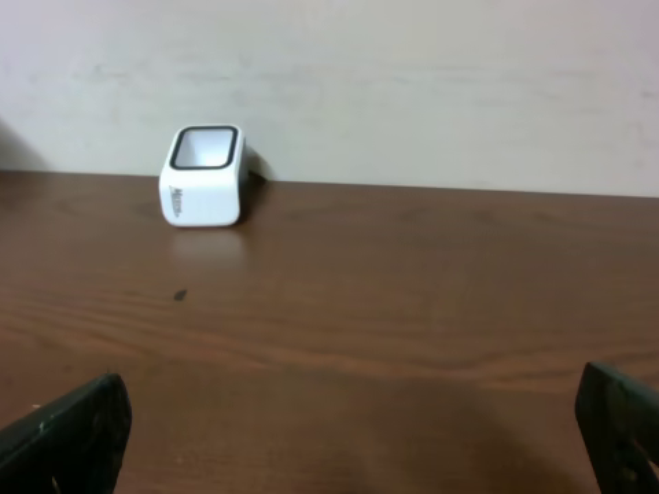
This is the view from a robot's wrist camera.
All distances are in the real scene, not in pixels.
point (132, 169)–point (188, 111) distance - 0.135 m.
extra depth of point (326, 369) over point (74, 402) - 0.248 m.
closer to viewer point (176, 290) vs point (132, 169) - Point (176, 290).
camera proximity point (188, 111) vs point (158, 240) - Point (158, 240).
